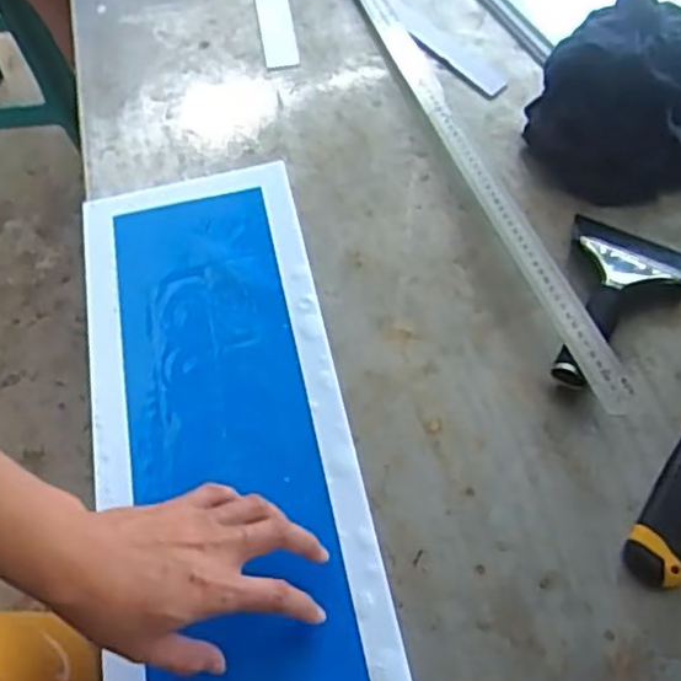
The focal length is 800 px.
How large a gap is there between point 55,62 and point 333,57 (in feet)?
2.758

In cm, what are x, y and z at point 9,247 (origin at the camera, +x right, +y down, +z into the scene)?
(-72.3, -20.3, 175.1)

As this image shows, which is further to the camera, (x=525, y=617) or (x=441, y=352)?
(x=441, y=352)

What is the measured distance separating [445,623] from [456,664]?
0.027 meters

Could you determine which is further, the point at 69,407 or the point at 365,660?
the point at 69,407

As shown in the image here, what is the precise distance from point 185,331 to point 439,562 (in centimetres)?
29.1

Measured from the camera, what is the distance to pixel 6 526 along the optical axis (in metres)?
0.412

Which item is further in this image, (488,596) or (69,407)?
(69,407)

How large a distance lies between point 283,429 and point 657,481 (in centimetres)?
28.4

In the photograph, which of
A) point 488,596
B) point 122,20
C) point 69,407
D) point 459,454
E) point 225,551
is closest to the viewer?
point 225,551

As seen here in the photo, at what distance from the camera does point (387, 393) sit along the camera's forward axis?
2.129 ft

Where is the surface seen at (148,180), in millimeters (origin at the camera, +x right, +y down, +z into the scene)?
(-192, -160, 797)

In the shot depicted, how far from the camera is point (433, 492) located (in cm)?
59.5

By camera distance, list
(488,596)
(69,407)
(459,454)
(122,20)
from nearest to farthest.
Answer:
(488,596)
(459,454)
(122,20)
(69,407)

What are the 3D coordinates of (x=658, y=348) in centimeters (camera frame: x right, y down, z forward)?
(25.9, 0.7, 64.5)

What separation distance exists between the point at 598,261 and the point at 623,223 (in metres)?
0.078

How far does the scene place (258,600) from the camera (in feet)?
1.631

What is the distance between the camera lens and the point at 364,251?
72.7 centimetres

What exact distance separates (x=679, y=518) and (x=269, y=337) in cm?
34.7

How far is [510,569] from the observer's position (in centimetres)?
56.0

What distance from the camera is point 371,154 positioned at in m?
0.795

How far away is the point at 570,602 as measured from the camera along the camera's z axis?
0.544m

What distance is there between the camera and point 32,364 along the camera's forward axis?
157.2cm
